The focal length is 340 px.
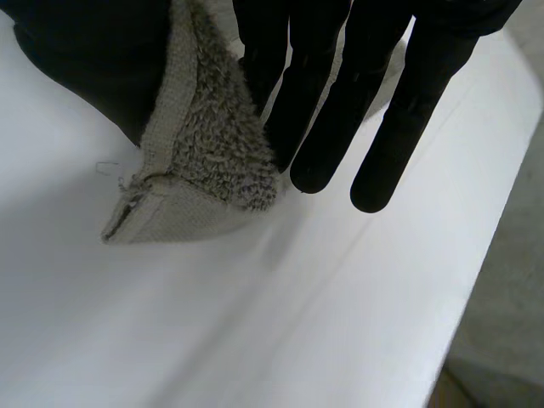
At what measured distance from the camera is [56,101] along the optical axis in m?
0.176

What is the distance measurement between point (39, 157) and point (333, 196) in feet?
0.616

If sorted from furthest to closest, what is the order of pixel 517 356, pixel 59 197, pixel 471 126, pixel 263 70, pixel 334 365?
pixel 517 356, pixel 471 126, pixel 334 365, pixel 59 197, pixel 263 70

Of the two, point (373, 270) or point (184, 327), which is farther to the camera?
point (373, 270)

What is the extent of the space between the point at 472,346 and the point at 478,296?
0.266 m

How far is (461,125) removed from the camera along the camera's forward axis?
1.256 feet

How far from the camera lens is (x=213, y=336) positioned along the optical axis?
187 millimetres

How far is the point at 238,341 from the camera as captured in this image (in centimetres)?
19.3

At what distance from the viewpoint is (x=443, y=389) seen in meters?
1.244

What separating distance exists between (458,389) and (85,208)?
1.548 metres

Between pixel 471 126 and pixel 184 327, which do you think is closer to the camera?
pixel 184 327

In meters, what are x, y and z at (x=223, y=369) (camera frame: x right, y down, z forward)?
(-0.026, 0.094, 0.185)

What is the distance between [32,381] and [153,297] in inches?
2.35

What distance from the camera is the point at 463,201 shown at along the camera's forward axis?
1.125 feet

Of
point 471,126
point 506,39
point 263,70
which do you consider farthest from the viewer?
point 506,39

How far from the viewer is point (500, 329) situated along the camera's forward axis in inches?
37.68

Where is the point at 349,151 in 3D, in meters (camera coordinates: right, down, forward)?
(0.066, -0.041, 0.276)

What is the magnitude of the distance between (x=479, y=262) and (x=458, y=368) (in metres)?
1.144

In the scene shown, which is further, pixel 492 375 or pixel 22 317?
pixel 492 375

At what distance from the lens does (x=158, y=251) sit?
18.3 cm

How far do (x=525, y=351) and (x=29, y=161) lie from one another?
123.5 cm

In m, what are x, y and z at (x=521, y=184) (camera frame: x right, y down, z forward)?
(0.521, -0.034, 0.684)

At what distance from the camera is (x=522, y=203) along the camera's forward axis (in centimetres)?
70.3
